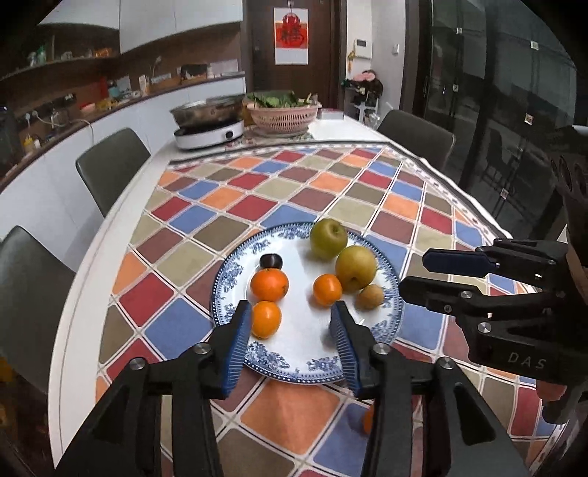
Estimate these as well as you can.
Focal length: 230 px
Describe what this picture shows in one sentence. Black robot grippers reach over a plate of orange and greenish-yellow round fruit on a table in a kitchen, with a basket and a pan at the far end.
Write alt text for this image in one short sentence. Black robot grippers hover around a patterned plate of fruit on a colourful checkered table.
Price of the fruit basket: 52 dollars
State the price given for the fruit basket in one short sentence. The fruit basket's price is 52 dollars.
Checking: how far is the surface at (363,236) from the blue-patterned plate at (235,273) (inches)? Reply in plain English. A straight line from the surface at (363,236) to the blue-patterned plate at (235,273) would be 7.4 inches long.
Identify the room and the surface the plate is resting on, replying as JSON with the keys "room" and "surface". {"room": "kitchen", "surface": "table with a multicoloured checkered top"}
